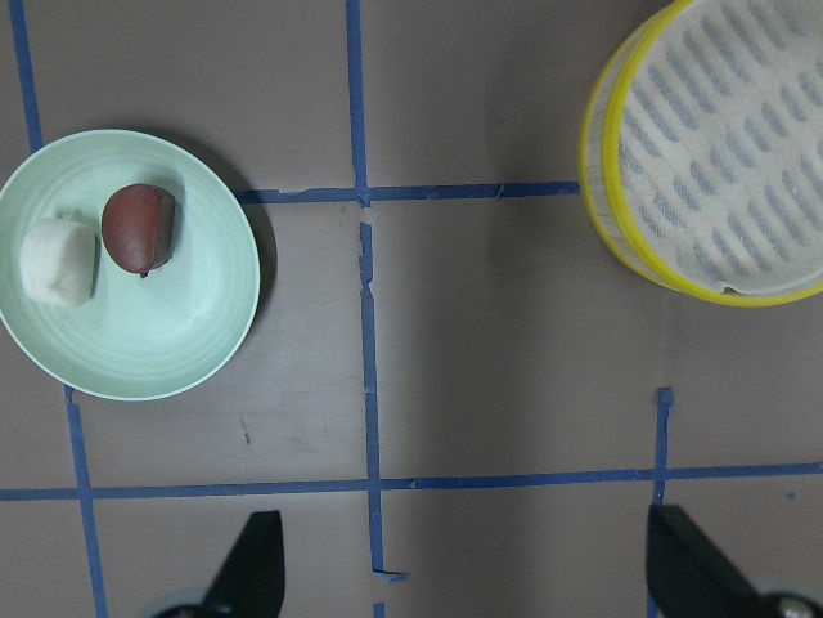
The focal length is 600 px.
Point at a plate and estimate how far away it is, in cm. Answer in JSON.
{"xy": [152, 335], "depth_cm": 46.9}
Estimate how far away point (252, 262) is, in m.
0.442
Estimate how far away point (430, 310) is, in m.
0.475
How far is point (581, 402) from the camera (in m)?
0.493
